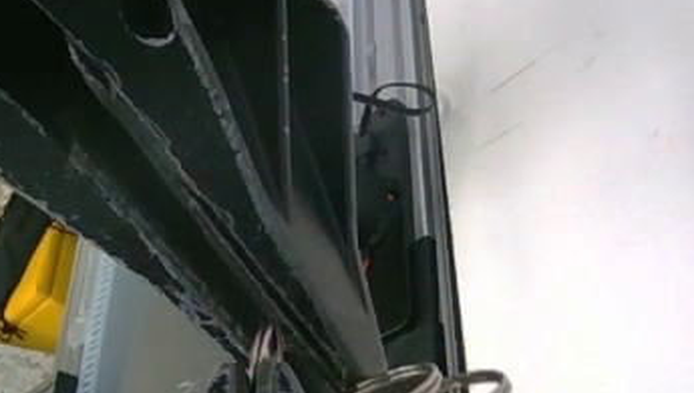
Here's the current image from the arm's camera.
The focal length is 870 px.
point column 542, row 313 depth estimate (millimeters): 483
farther from viewpoint point column 294, row 150 vs point column 519, row 281: point column 519, row 281
point column 3, row 335 range from camera (millimeters): 2537
